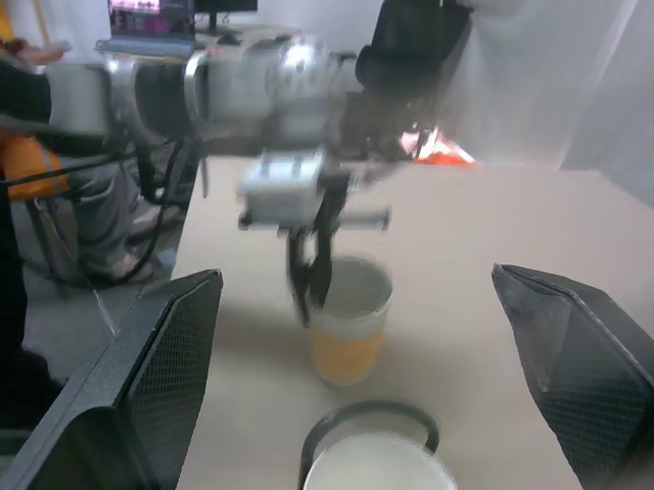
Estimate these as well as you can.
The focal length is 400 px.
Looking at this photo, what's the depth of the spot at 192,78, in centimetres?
29.0 cm

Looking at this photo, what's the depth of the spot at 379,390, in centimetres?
34.9 cm

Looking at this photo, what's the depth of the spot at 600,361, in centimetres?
6.6 cm

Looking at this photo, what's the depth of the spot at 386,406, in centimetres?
33.5 cm

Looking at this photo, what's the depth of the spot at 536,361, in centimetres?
8.2 cm

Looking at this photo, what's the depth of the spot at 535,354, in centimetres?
8.3 cm

